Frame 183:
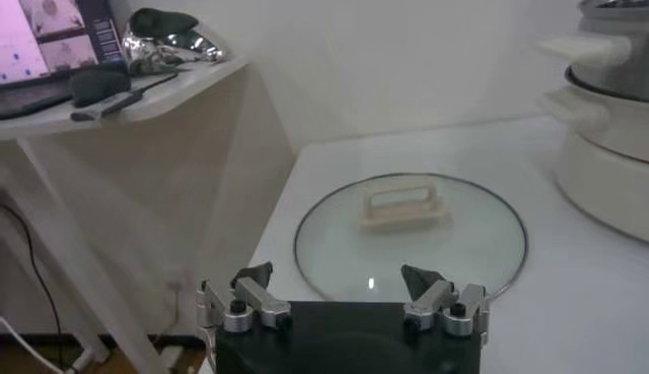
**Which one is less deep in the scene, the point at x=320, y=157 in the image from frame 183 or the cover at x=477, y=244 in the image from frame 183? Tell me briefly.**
The cover at x=477, y=244 in the image from frame 183.

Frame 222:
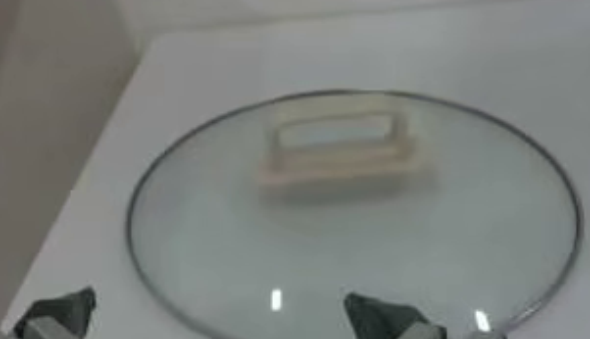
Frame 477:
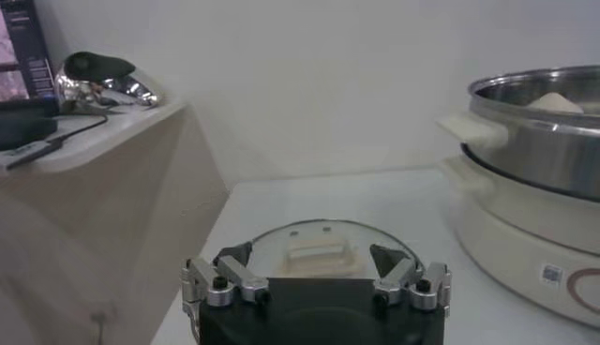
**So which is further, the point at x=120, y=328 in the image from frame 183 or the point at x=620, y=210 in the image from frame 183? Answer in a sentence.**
The point at x=120, y=328 in the image from frame 183 sits farther back.

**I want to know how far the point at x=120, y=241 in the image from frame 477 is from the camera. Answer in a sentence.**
Its depth is about 31.8 inches.

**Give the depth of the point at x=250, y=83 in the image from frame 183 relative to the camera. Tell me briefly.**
Somewhere near 26.8 inches.

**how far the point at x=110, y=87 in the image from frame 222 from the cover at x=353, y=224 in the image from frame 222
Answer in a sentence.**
They're about 17.5 inches apart.

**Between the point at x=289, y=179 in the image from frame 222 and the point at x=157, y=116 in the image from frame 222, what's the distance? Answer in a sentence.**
It's about 7.4 inches.

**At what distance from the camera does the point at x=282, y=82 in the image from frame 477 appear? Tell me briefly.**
Roughly 24.2 inches from the viewpoint.

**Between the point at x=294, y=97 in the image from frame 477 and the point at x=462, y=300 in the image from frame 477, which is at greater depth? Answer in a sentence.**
My answer is the point at x=294, y=97 in the image from frame 477.

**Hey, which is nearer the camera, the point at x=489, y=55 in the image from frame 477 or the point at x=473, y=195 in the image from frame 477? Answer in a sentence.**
It's the point at x=473, y=195 in the image from frame 477.

